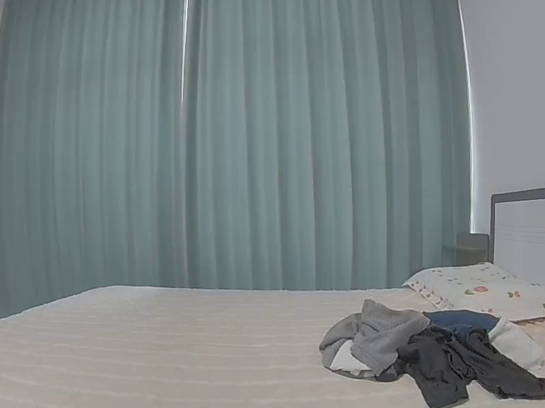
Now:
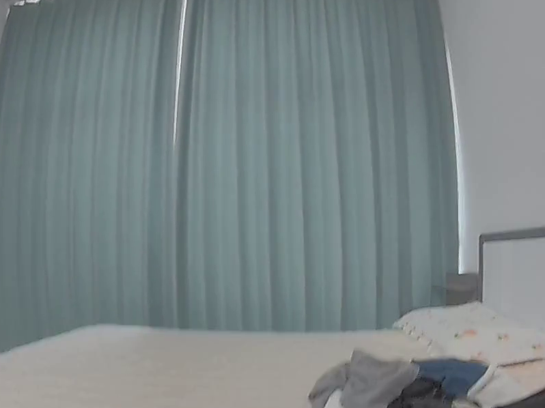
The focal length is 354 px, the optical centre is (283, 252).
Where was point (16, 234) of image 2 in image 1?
[25, 201]
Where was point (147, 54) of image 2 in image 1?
[152, 16]
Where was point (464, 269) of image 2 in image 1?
[475, 229]
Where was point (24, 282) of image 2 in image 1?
[35, 249]
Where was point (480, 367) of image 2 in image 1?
[491, 319]
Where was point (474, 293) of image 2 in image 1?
[485, 254]
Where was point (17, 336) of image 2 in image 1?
[30, 302]
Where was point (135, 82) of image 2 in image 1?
[141, 44]
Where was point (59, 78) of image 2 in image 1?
[64, 44]
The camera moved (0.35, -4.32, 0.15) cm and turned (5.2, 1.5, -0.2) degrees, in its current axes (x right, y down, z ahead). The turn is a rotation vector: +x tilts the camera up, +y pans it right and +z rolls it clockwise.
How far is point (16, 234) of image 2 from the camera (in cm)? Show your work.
Match in image 1: (25, 201)
Lens distortion: too large to triangulate
Estimated depth ≈ 213.2 cm
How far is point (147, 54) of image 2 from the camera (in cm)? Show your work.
Match in image 1: (152, 16)
Lens distortion: too large to triangulate
Estimated depth ≈ 206.7 cm
